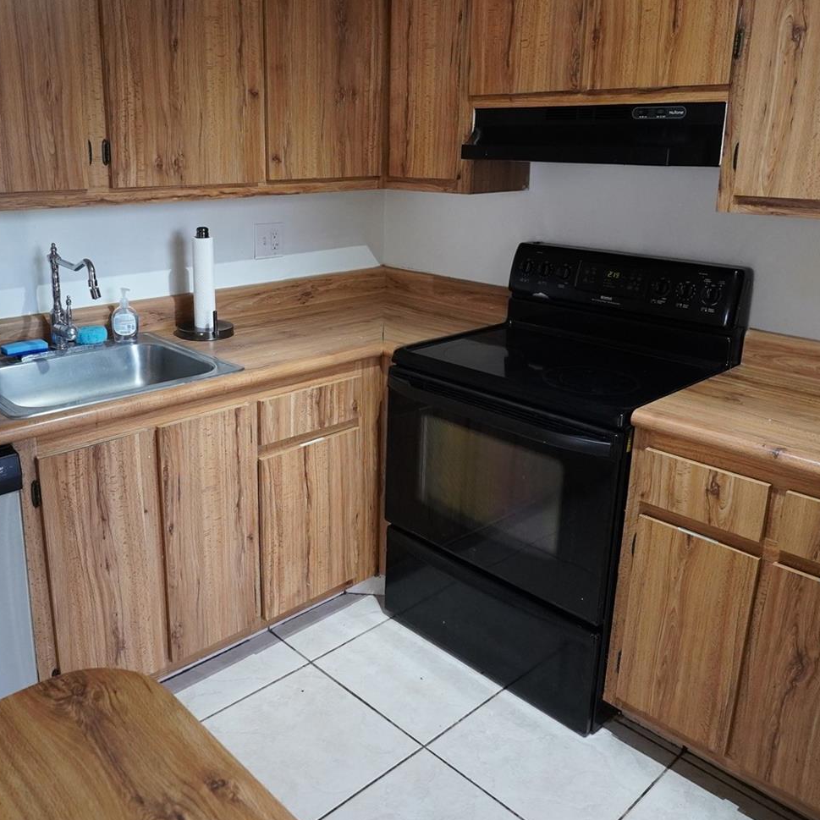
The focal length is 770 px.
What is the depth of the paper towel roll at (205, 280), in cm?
246.7
